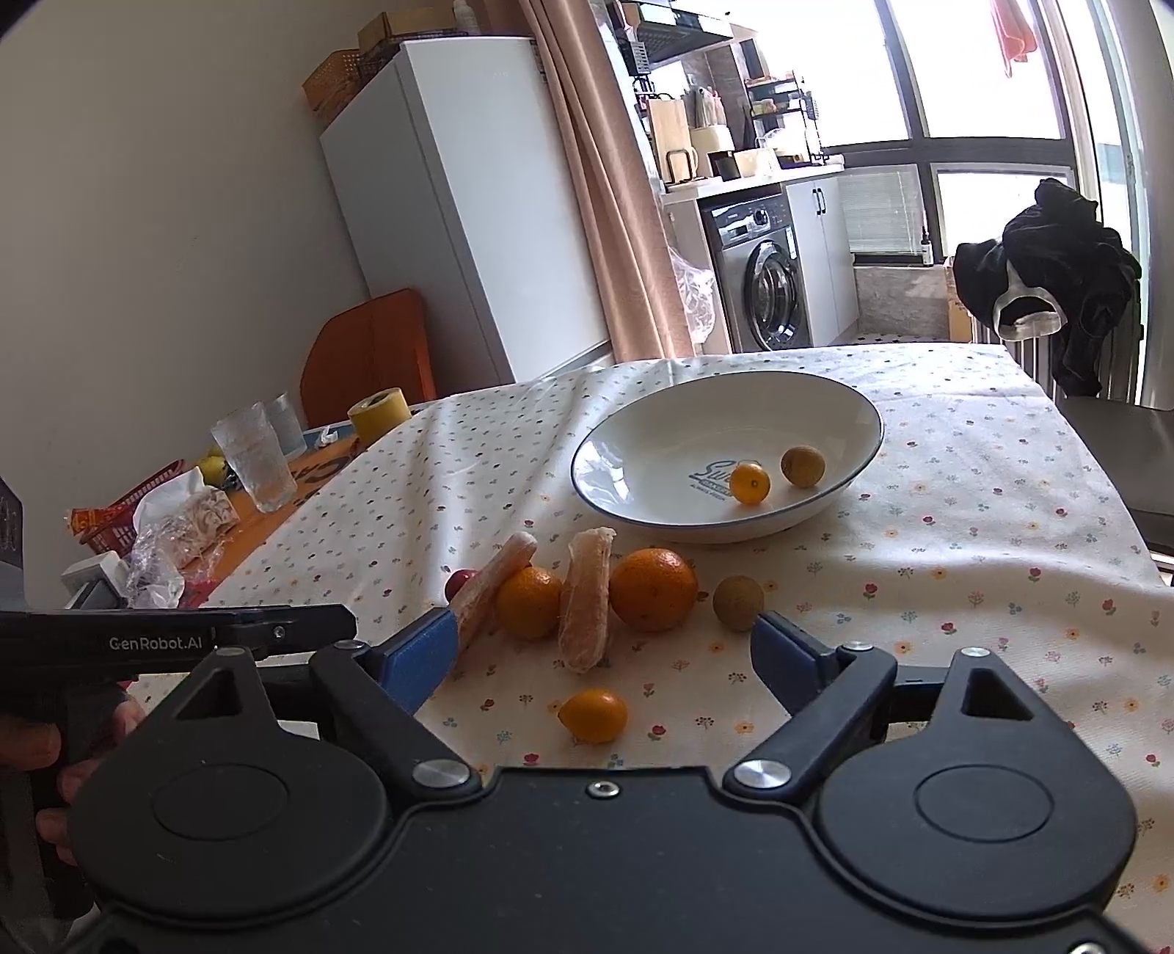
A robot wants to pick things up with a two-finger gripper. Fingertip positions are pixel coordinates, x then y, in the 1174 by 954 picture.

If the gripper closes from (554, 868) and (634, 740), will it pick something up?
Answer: No

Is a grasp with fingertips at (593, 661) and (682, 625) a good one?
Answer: No

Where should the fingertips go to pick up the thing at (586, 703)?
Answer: [[547, 743], [647, 705]]

